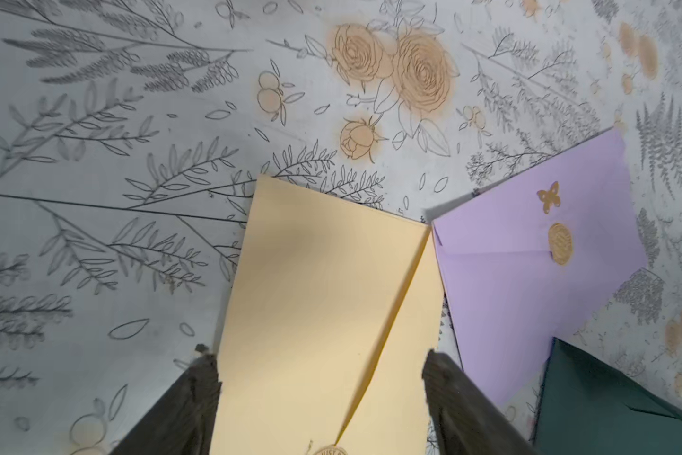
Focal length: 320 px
Lateral shift needed to align the end effector with the purple envelope @ <520, 298>?
Right 12.2 centimeters.
Lateral shift needed to align the end effector with the long cream envelope @ <331, 330>?
Right 0.6 centimeters.
Lateral shift needed to align the end effector with the round gold seal @ <558, 236>?
Right 16.3 centimeters.
how far ahead of the gripper tips is the round gold seal @ <558, 236> along its axis
Approx. 11.6 centimeters.
Project the fingertip-to-purple envelope @ <520, 298> vector onto the approach axis: how long is it?
Approx. 8.1 centimeters.
